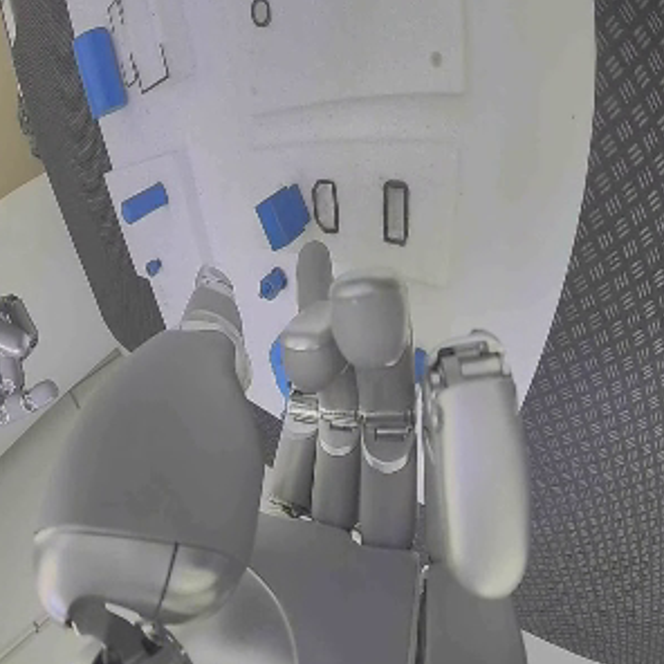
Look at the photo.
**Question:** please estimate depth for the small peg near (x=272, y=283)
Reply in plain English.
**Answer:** Estimated at 7.6 inches.

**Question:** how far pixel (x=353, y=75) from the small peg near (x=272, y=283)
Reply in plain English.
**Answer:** It's about 4.5 inches.

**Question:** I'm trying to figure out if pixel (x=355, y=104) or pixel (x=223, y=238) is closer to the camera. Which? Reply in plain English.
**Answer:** The nearer one is pixel (x=355, y=104).

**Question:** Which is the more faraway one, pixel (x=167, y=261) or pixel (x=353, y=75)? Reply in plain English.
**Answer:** That would be pixel (x=167, y=261).

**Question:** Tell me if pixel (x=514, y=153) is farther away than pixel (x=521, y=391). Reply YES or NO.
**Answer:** NO

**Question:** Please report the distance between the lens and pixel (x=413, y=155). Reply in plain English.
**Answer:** Pixel (x=413, y=155) sits about 4.7 inches away.

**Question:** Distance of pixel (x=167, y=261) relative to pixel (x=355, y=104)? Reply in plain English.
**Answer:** About 8.5 inches apart.

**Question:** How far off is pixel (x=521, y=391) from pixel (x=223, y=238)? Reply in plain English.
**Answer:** That's roughly 8.2 inches.

